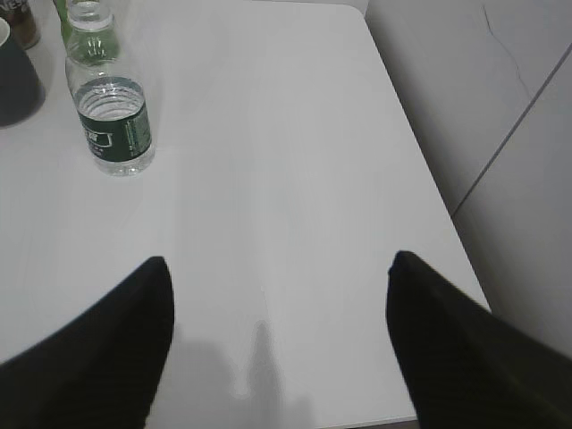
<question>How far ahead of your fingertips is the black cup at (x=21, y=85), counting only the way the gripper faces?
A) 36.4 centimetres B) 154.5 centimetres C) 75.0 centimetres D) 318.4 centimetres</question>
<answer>A) 36.4 centimetres</answer>
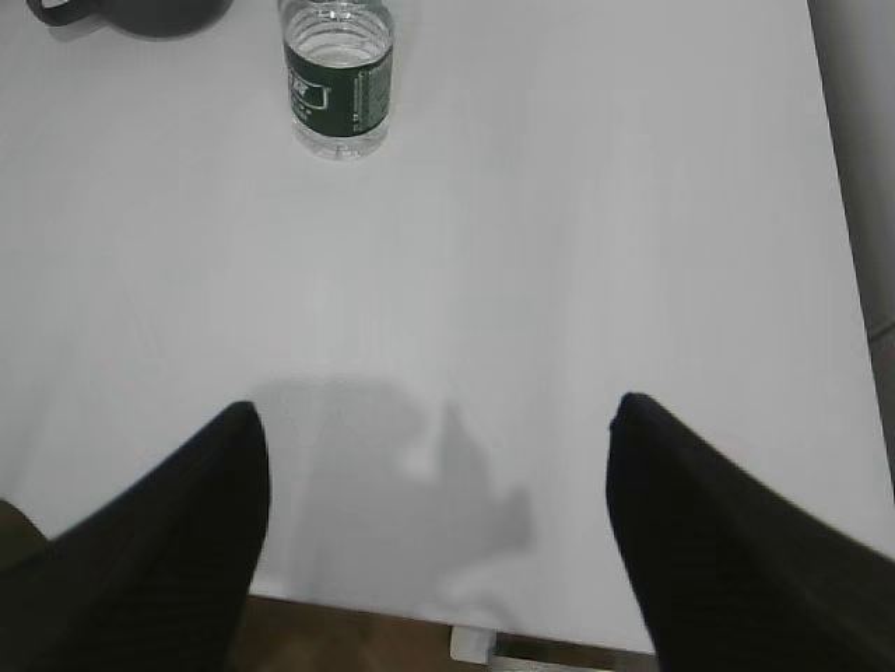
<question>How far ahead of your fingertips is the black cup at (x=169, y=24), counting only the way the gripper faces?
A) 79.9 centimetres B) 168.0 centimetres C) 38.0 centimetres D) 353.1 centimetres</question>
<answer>C) 38.0 centimetres</answer>
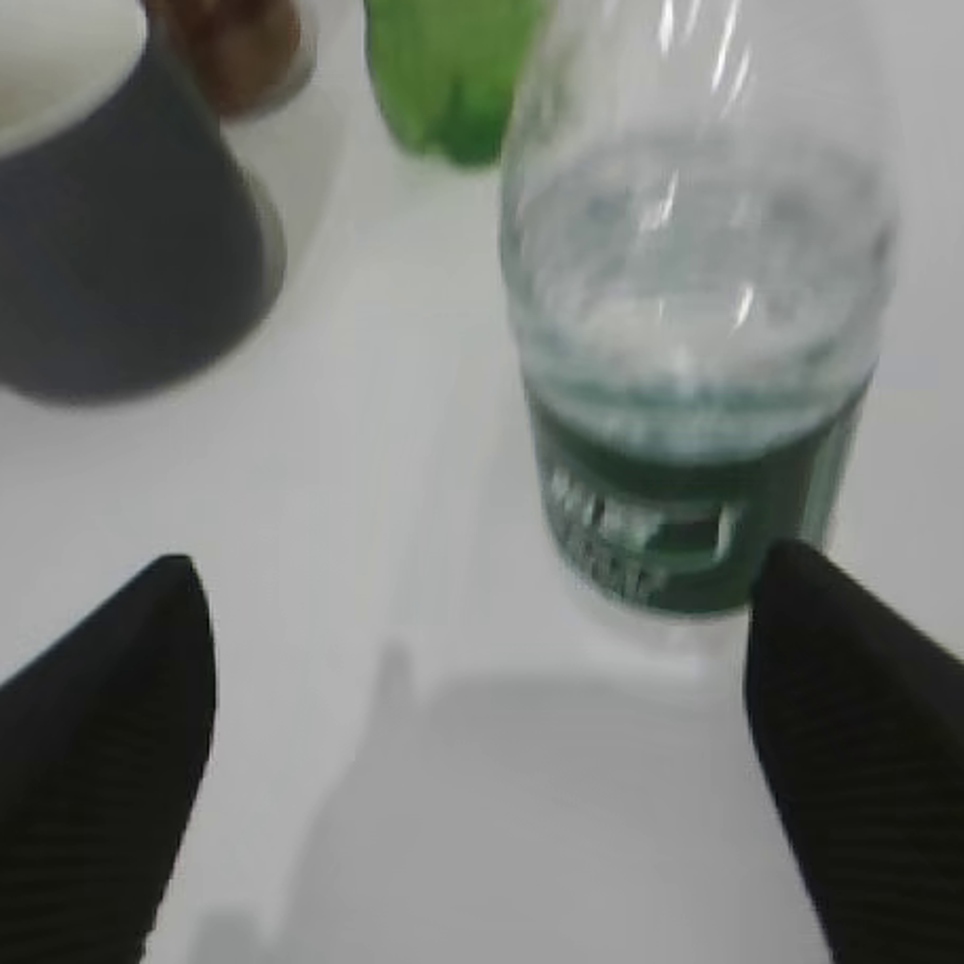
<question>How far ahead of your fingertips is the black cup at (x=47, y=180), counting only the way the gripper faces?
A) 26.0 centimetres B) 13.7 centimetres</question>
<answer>B) 13.7 centimetres</answer>
